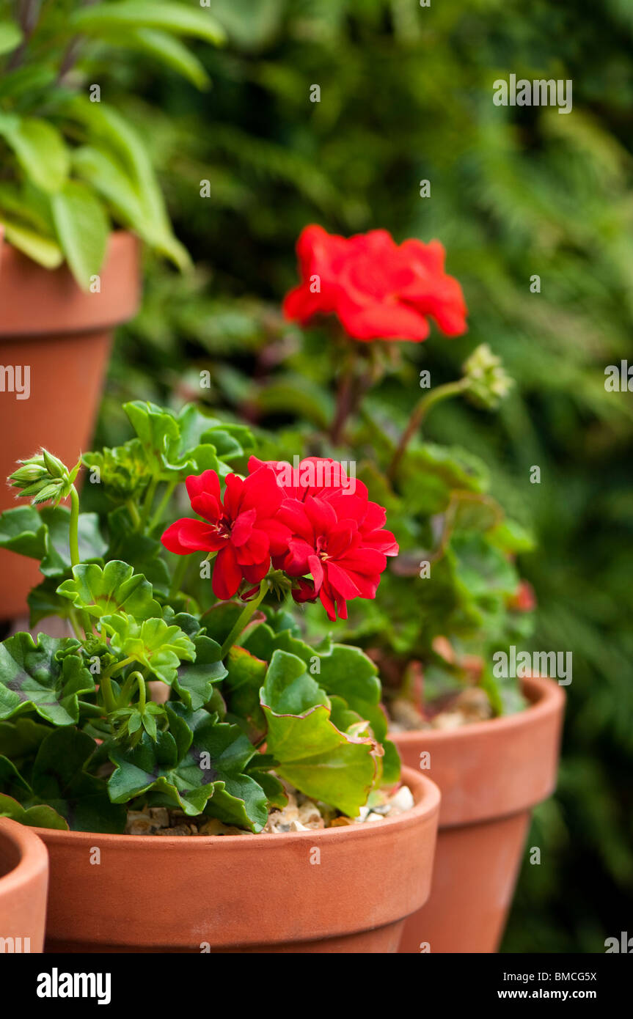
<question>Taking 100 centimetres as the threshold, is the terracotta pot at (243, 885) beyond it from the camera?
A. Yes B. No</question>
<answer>B</answer>
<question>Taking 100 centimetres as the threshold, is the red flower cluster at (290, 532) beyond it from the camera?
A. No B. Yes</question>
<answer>A</answer>
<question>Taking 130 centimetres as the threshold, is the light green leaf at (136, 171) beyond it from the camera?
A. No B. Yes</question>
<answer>A</answer>
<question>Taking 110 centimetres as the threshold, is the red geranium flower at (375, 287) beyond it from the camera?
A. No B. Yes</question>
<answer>A</answer>
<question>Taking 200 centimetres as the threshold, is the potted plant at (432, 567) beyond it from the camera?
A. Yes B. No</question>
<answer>B</answer>
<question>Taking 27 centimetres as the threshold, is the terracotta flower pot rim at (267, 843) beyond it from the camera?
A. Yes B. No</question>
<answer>A</answer>
